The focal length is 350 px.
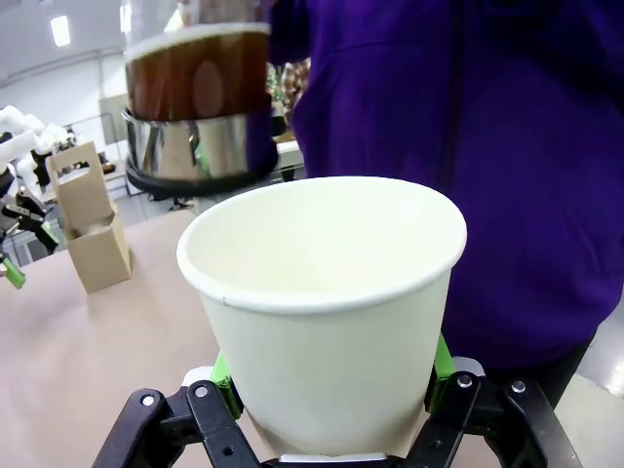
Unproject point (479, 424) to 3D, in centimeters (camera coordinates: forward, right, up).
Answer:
(8.7, 4.9, -5.4)

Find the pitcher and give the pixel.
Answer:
[195,107]

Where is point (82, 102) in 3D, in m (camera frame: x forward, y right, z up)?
(4.884, -3.949, 2.406)

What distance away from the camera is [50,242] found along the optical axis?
1.327 feet

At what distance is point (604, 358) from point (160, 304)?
1756mm

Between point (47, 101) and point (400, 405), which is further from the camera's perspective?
point (47, 101)

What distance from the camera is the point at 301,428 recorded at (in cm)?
9.0

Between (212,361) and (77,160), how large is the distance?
0.43 meters

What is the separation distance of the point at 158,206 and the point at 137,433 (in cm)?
473.2

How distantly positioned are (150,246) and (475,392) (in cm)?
65.7

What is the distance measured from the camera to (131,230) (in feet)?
2.45

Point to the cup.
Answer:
(327,292)

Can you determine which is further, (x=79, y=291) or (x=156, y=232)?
(x=156, y=232)

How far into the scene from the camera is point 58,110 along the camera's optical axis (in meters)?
4.64

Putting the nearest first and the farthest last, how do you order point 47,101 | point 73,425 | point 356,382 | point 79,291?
point 356,382 → point 73,425 → point 79,291 → point 47,101

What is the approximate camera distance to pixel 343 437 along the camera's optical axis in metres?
0.09

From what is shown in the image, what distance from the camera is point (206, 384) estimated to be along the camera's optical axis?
9.8 centimetres

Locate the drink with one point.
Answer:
(195, 84)

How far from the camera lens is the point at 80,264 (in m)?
0.47

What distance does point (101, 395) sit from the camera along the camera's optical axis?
0.28 m
